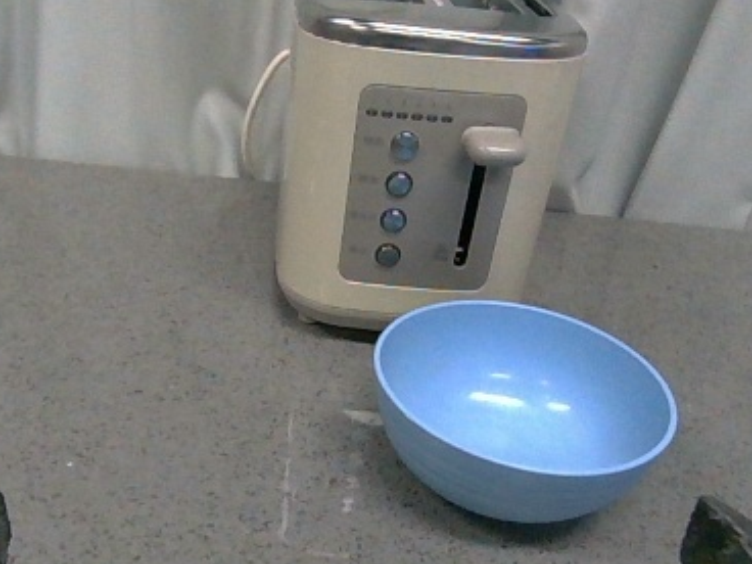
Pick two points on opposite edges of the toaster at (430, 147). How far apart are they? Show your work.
Actual size ≈ 14.5 cm
Endpoints: (286, 136), (555, 158)
Size in pixels = √((555 - 286)² + (158 - 136)²) = 270 px
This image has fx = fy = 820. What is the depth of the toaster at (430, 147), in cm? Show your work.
Distance = focal length · actual size / size in pixels = 820 · 14.5 / 270 = 44.0 cm
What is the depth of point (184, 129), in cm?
71.8
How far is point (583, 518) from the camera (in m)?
0.38
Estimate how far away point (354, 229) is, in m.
0.45
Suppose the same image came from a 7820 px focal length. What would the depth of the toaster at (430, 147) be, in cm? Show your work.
Distance = focal length · actual size / size in pixels = 7820 · 14.5 / 270 = 420.0 cm
